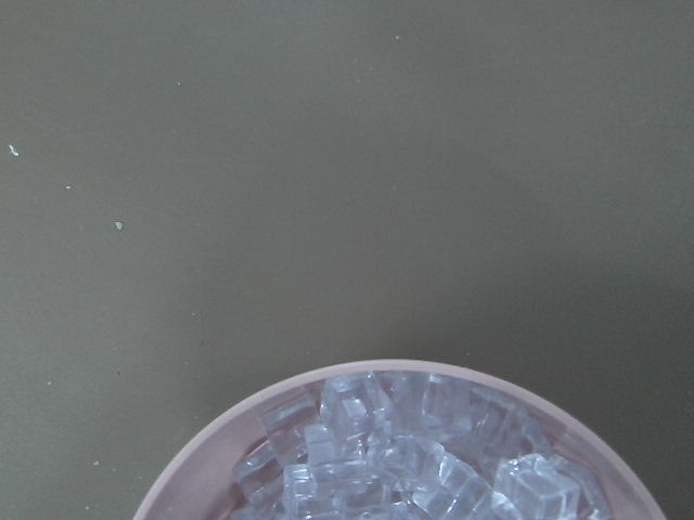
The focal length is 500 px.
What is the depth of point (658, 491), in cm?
25.7
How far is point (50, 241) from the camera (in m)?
0.269
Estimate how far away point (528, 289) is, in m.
0.260
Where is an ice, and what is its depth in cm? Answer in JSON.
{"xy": [285, 421], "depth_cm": 21.7}
